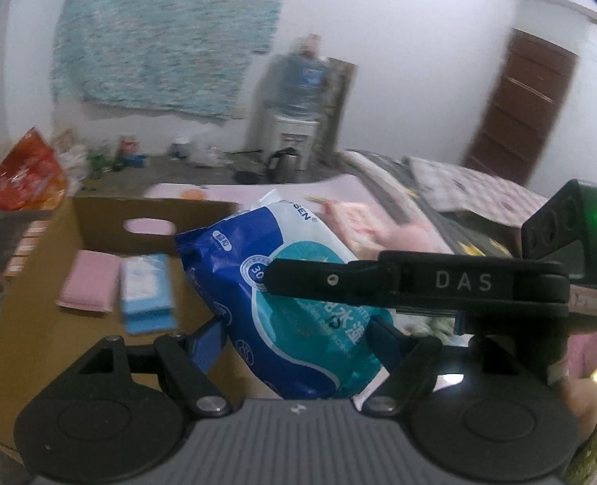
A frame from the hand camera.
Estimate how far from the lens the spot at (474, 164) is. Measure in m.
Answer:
About 2.541 m.
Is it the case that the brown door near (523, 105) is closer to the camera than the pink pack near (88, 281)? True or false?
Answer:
False.
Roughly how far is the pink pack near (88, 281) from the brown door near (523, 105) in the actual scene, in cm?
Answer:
Close to 320.4 cm.
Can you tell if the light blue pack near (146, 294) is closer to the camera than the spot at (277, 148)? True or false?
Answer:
True.
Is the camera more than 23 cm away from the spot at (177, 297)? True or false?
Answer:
True.
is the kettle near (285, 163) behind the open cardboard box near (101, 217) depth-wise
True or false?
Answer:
True.
